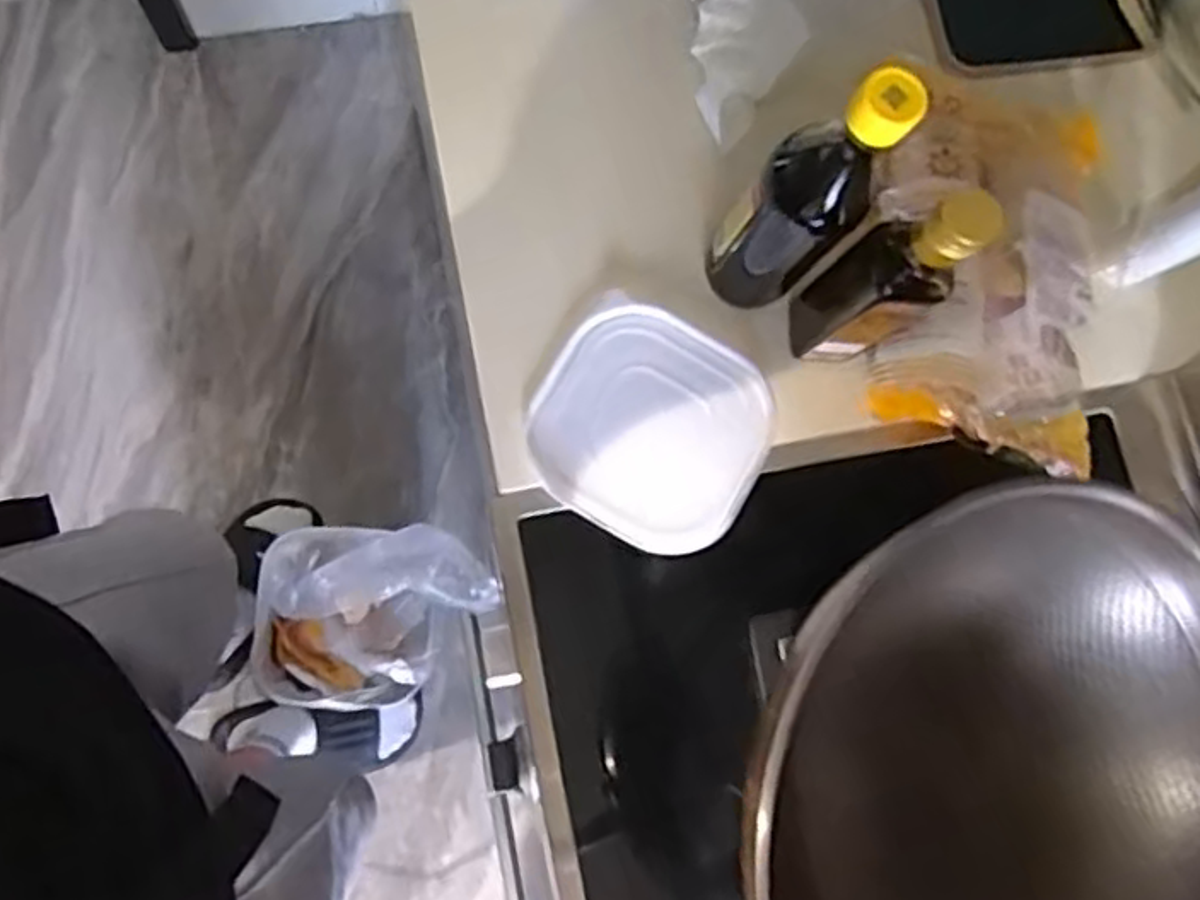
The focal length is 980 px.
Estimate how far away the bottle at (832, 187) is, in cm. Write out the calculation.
Edges: (903, 65), (733, 308)
Actual size ≈ 17.1 cm
Size in pixels = √((903 - 733)² + (308 - 65)²) = 297 px
Depth = focal length × actual size / size in pixels = 980 × 17.1 / 297 = 56.4 cm
